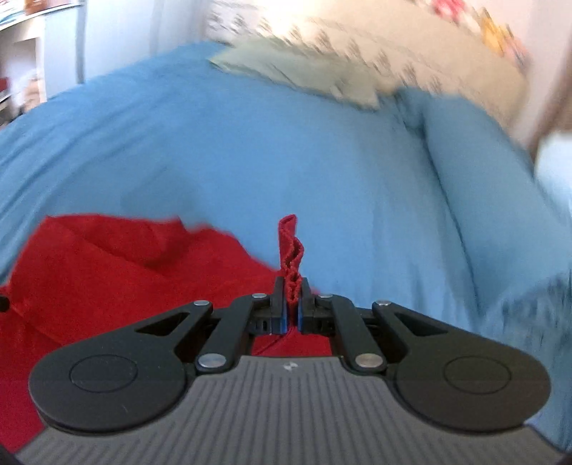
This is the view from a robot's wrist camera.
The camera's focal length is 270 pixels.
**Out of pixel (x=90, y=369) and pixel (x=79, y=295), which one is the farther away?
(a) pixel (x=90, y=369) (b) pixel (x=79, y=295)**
(b) pixel (x=79, y=295)

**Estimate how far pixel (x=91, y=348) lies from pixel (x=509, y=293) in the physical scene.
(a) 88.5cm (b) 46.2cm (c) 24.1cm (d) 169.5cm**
(b) 46.2cm

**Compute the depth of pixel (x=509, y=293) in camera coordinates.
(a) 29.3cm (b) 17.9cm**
(a) 29.3cm

